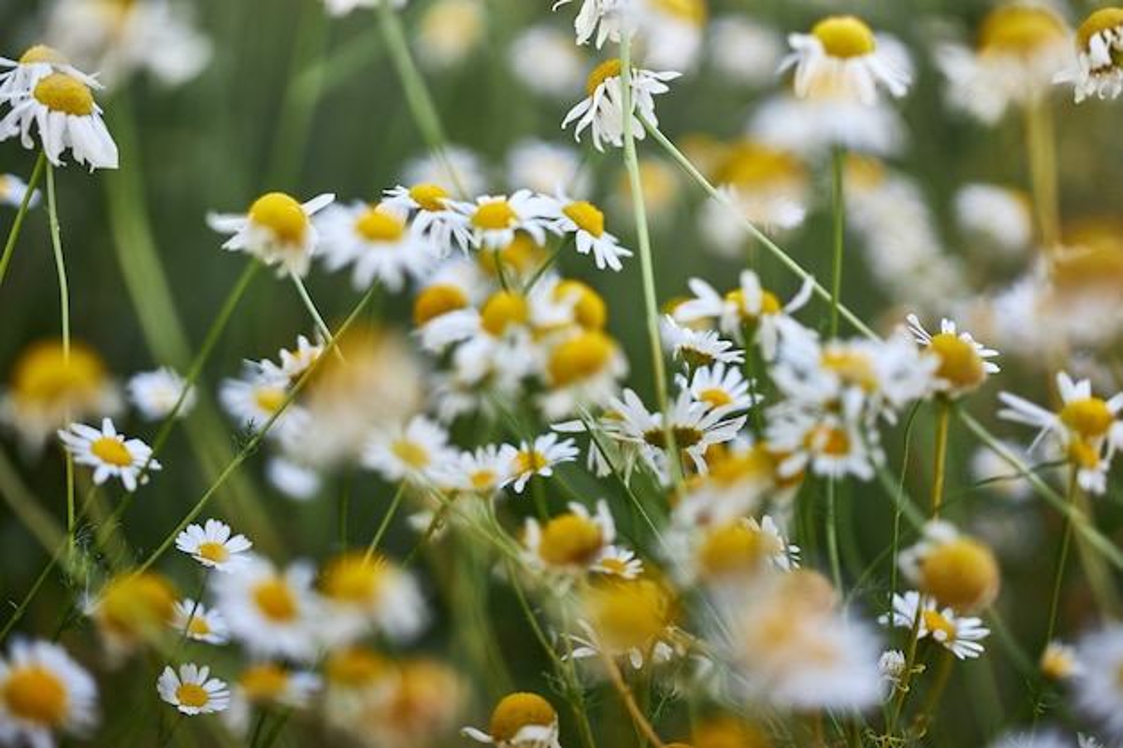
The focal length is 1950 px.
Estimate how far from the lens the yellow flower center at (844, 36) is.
10.6 inches
